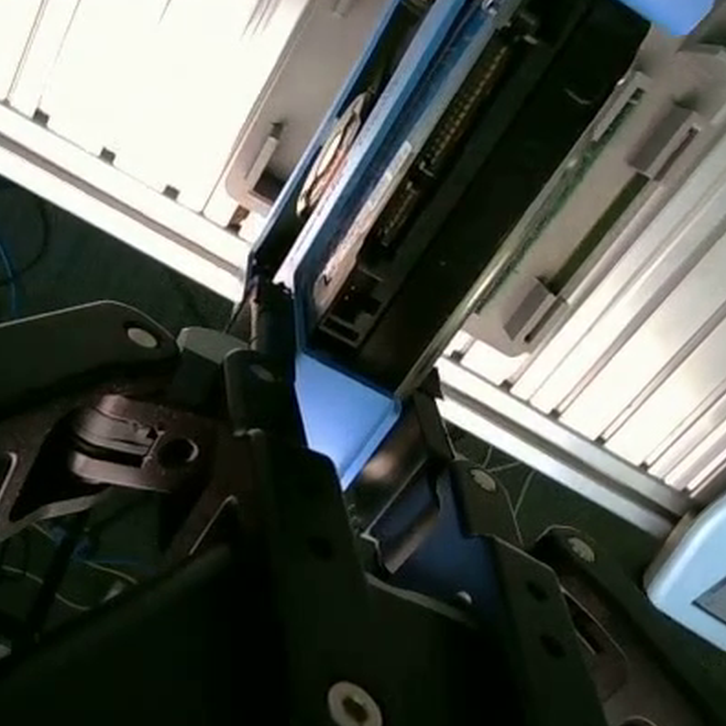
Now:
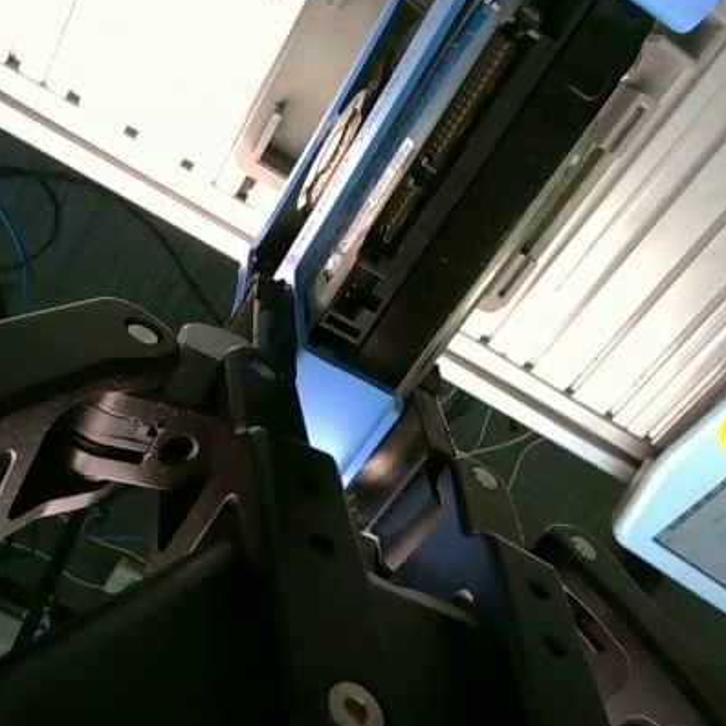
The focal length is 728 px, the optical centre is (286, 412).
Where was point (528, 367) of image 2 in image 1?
[555, 415]
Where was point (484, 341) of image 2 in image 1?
[506, 387]
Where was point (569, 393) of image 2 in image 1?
[599, 442]
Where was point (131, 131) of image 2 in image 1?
[107, 154]
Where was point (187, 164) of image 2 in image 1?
[172, 191]
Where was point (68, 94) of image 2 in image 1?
[36, 113]
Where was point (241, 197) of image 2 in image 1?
[232, 228]
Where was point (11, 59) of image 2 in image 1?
out of view
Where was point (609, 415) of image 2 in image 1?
[644, 466]
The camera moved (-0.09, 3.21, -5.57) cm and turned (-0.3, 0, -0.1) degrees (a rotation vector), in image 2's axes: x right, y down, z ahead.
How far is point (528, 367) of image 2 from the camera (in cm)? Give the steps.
In image 1: (555, 415)
Lens distortion: small
With the camera's turn undone = (555, 415) rotated by (0.3, 0, 0.1) degrees = (555, 412)
Disparity in y = 412 - 367 = 45 px
Pixels from centre = 412 - 412 = 0 px
Depth = (focal length · move down - pixels from centre · move ahead) / disparity = (728 · 3.21 - 0 · (-5.57)) / 45 = (2336.88 - 0) / 45 = 2336.88 / 45 = 51.9 cm
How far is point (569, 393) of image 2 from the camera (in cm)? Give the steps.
In image 1: (599, 442)
Lens distortion: small
With the camera's turn undone = (599, 442) rotated by (0.3, 0, 0.1) degrees = (599, 439)
Disparity in y = 439 - 393 = 46 px
Pixels from centre = 439 - 412 = 27 px
Depth = (focal length · move down - pixels from centre · move ahead) / disparity = (728 · 3.21 - 27 · (-5.57)) / 46 = (2336.88 - (-150.39)) / 46 = 2487.27 / 46 = 54.1 cm
